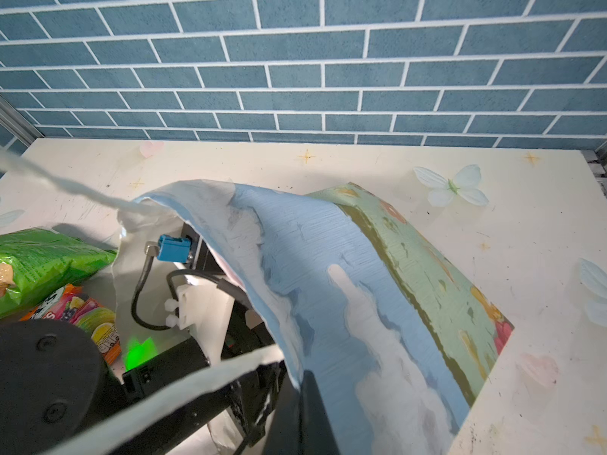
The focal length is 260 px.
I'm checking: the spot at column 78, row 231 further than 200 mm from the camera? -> Yep
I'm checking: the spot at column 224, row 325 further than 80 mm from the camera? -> Yep
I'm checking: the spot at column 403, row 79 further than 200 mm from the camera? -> Yep
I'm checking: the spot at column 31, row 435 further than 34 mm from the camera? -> Yep
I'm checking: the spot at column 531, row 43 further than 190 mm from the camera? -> Yep
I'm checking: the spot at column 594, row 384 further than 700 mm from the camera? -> Nope
